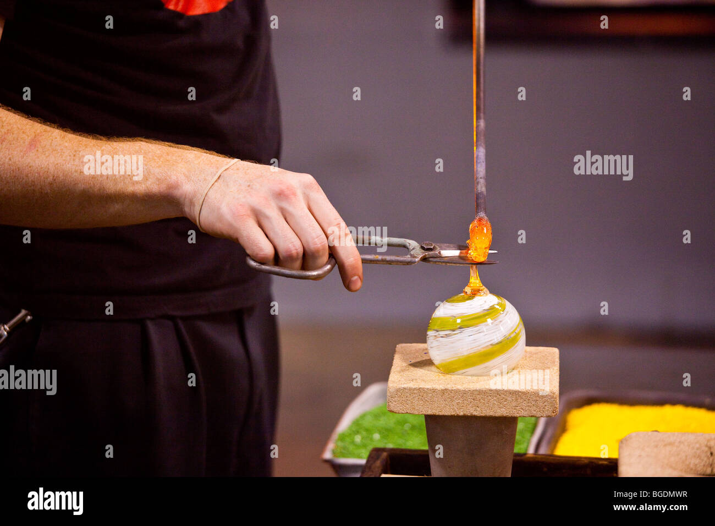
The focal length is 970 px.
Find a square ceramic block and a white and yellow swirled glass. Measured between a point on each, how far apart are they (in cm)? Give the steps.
Square ceramic block: pixel (473, 390), depth ≈ 84.8 cm
White and yellow swirled glass: pixel (476, 335), depth ≈ 87.1 cm
Difference in the image plane ≈ 4.7 cm
Depth difference = 87.1 − 84.8 = 2.3 cm
Straight-line distance = √(difference in the image plane² + depth difference²) = √(4.7² + 2.3²) = 5.2 cm
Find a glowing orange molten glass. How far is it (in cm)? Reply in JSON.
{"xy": [479, 238], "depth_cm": 89.6}
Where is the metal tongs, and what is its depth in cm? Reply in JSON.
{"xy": [409, 258], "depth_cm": 85.6}
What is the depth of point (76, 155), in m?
0.892
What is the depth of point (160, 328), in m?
1.083
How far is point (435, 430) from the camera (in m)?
0.892
